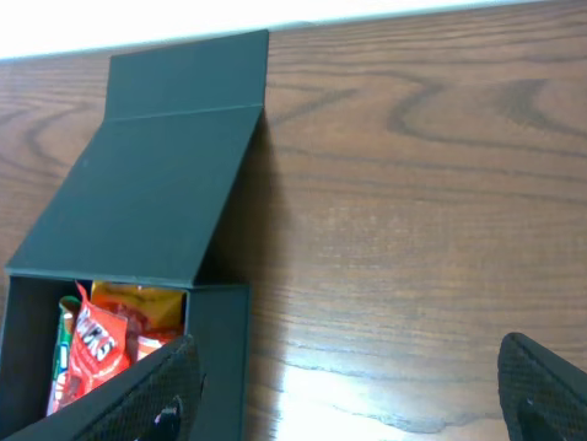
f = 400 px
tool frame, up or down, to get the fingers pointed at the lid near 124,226 down
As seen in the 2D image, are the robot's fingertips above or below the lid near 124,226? below
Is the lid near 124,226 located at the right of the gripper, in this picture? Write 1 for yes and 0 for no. 0
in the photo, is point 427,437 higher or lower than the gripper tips lower
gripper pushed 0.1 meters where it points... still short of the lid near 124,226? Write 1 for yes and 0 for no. 1
